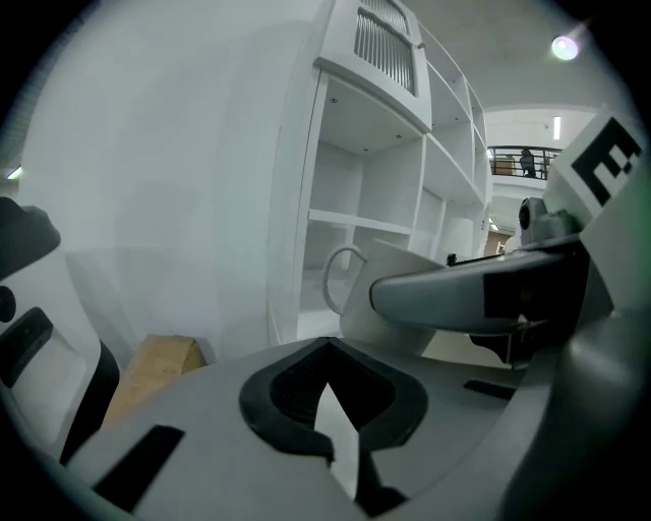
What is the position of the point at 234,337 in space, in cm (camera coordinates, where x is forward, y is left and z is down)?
(48.2, 33.4, 27.2)

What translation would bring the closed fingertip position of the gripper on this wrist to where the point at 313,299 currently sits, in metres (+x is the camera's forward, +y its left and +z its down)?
(0.338, 0.043, 0.056)

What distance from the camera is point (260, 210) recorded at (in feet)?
1.335

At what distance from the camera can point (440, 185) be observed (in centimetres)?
56.5

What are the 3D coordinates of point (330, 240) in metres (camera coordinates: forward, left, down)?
(0.522, -0.015, -0.077)

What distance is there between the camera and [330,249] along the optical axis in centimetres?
53.2

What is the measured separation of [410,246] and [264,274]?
422mm

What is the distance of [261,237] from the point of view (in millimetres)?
431

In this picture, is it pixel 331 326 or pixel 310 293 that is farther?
pixel 310 293

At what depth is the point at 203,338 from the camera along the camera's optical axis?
1.417 feet

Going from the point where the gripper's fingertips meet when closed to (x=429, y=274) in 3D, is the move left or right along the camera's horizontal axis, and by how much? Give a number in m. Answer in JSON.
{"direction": "right", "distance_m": 0.041}

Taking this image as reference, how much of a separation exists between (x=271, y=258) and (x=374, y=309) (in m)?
0.340

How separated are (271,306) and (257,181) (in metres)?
0.355

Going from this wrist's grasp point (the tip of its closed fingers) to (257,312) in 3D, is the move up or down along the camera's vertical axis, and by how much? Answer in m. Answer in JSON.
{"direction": "down", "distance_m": 0.120}

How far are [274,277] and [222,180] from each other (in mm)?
301

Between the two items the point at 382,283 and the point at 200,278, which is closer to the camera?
the point at 382,283

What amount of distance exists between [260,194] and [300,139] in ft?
0.861

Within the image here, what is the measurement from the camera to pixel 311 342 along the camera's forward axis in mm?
100

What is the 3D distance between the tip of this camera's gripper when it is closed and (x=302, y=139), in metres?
0.238

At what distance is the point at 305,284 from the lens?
0.511 m

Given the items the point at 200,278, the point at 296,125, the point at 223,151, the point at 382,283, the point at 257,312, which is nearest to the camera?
the point at 382,283

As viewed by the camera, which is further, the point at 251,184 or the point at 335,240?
the point at 335,240

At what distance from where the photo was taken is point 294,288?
242 millimetres

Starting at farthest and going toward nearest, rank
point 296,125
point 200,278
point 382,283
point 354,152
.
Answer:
1. point 354,152
2. point 200,278
3. point 296,125
4. point 382,283

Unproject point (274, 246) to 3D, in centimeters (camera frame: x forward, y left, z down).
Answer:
(33.9, 11.8, -3.7)

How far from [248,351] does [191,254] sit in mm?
417

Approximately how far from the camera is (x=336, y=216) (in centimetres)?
23.7
